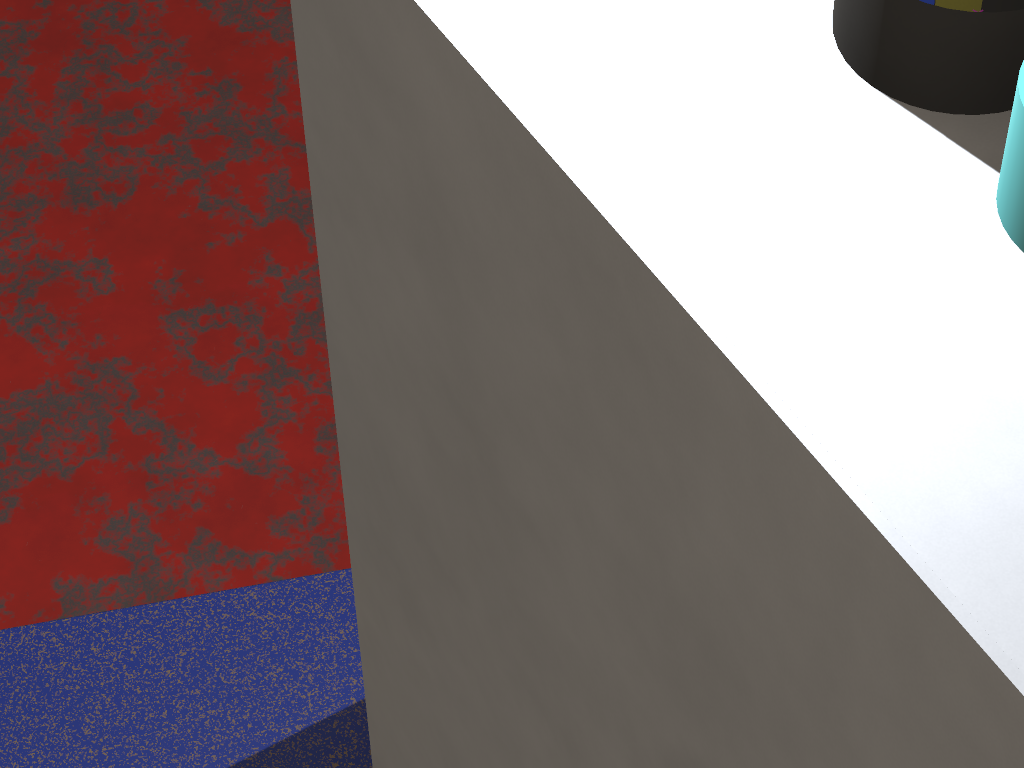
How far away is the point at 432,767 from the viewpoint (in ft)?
3.808

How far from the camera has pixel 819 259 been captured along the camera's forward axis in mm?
702

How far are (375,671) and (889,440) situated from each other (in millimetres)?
560

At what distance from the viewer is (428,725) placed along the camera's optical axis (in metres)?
1.135

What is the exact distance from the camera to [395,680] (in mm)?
1154

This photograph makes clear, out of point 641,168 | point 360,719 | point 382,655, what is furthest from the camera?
point 360,719

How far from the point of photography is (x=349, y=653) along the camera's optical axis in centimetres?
133.3

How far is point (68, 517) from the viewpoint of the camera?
2.206 meters

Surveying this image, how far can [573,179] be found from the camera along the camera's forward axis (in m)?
0.723

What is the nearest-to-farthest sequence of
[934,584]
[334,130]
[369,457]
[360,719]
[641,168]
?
[934,584], [641,168], [334,130], [369,457], [360,719]

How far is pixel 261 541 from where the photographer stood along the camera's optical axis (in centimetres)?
218.6

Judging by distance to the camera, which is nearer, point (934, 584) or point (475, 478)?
point (934, 584)

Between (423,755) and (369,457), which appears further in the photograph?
(423,755)

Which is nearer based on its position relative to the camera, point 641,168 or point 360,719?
point 641,168

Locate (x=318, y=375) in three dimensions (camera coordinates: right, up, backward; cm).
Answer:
(-17.8, 0.8, -230.8)

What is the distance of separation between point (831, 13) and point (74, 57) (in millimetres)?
1918

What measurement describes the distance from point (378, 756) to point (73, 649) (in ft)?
0.637

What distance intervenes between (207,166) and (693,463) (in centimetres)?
180.6

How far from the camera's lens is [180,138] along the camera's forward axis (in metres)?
2.512

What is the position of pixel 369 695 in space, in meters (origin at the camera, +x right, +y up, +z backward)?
(-0.069, -0.151, -1.212)

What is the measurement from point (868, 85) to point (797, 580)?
0.154 meters

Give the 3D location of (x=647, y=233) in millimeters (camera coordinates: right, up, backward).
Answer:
(38, 43, -709)

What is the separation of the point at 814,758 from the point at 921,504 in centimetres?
12.7
